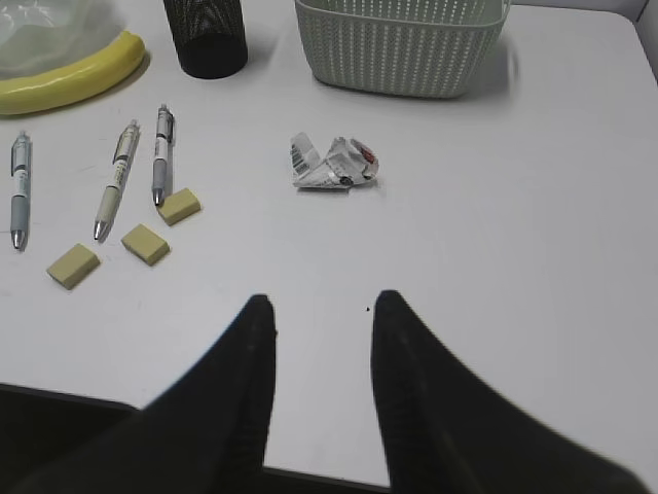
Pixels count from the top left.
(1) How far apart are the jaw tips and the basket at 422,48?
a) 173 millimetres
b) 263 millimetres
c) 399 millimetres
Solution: c
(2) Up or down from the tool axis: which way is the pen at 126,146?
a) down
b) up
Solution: a
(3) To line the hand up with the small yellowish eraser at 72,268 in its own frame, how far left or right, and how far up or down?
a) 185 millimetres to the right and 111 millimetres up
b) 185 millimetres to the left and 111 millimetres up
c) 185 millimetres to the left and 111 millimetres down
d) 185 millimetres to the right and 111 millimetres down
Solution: c
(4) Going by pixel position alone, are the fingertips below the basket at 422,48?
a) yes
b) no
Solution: a
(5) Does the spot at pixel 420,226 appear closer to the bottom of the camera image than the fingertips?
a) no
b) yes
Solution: a
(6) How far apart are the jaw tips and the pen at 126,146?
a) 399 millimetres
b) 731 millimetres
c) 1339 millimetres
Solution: a
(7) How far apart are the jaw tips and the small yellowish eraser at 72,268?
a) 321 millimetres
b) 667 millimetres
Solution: a
